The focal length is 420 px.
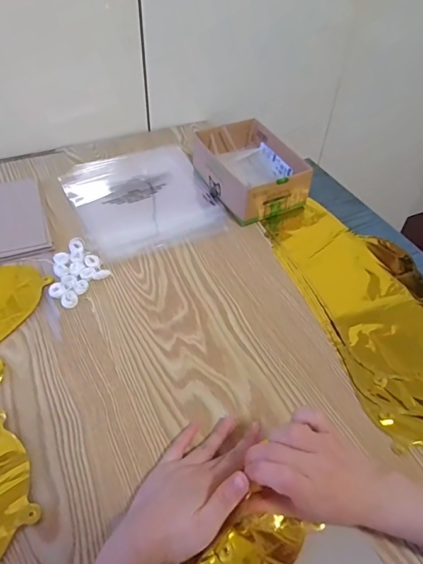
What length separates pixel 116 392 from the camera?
1.530ft

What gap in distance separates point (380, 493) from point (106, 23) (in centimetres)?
79.2

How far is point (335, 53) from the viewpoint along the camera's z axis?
988 millimetres

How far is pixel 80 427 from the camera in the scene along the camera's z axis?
0.439 m

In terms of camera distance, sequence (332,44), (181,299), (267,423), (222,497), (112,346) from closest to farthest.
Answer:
(222,497)
(267,423)
(112,346)
(181,299)
(332,44)

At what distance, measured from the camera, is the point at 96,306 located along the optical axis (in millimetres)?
548

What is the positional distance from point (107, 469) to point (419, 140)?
144.1 cm

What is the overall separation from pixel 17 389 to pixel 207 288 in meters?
0.261

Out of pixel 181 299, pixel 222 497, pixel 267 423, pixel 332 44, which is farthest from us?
pixel 332 44

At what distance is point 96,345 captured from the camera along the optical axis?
0.507m

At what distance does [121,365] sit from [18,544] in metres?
0.191

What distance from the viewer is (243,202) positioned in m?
0.644

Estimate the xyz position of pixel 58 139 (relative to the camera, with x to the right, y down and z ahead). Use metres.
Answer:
(-0.308, -0.288, 0.856)

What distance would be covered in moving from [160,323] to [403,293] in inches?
13.41

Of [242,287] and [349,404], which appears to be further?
[242,287]

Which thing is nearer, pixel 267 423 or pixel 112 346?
pixel 267 423

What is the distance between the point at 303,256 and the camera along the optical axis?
63.2 centimetres

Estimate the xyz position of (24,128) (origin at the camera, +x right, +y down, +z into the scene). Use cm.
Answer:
(-36.1, -29.7, 81.9)

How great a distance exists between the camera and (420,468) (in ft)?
1.398

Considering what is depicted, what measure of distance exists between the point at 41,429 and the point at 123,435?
83 mm

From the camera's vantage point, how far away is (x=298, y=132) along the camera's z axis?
117.0cm

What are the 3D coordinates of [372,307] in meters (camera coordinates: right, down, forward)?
(0.215, 0.034, 0.568)

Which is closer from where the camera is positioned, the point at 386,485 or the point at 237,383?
the point at 386,485
